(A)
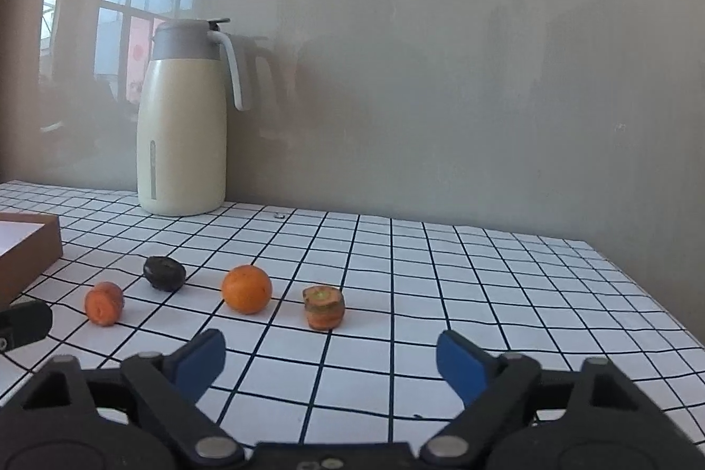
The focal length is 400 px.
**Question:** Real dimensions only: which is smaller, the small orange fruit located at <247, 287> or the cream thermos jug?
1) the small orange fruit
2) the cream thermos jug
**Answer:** 1

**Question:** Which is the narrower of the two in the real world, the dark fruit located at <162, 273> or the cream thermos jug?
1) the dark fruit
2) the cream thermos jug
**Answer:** 1

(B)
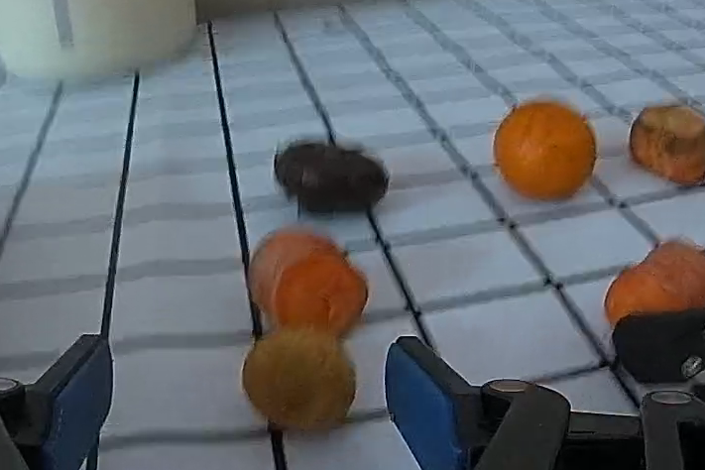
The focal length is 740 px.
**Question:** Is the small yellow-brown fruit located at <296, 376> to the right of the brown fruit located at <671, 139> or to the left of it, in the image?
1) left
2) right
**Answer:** 1

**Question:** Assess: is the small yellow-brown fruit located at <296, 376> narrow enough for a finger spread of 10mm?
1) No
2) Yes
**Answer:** 1

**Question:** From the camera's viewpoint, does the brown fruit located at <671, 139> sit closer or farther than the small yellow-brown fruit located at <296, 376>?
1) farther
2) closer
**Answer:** 1

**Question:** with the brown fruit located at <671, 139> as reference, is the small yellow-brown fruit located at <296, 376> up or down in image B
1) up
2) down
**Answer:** 2

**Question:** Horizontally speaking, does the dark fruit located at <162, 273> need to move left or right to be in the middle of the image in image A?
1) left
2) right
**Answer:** 2

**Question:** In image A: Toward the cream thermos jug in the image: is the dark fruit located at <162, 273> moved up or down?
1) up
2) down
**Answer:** 1

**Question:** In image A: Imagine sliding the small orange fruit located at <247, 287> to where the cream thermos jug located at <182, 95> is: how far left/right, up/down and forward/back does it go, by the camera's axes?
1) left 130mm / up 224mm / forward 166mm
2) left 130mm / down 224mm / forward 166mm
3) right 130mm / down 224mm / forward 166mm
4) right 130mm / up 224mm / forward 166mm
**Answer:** 1

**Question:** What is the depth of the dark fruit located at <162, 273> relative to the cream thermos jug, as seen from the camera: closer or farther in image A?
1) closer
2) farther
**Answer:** 1

